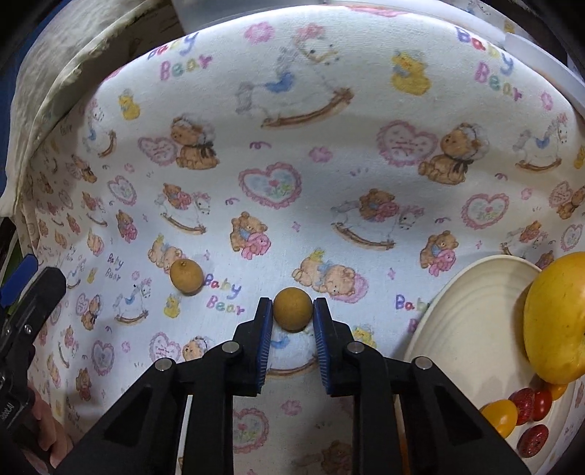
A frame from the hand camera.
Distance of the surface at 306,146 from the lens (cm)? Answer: Looks like 9.6 centimetres.
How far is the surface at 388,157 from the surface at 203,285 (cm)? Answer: My estimate is 14.3 centimetres.
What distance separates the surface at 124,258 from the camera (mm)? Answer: Its depth is about 177 millimetres.
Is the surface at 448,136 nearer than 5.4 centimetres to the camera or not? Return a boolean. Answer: False
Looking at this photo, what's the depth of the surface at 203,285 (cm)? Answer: It's roughly 15.3 centimetres from the lens.
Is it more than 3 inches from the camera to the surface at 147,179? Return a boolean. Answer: True
